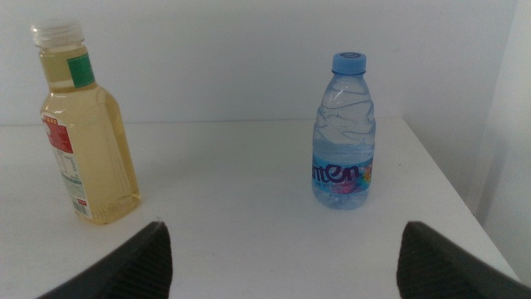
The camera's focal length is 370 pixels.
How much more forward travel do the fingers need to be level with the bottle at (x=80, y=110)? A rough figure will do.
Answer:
Close to 23 cm.
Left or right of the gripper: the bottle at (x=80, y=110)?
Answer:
Left, judging by the image.
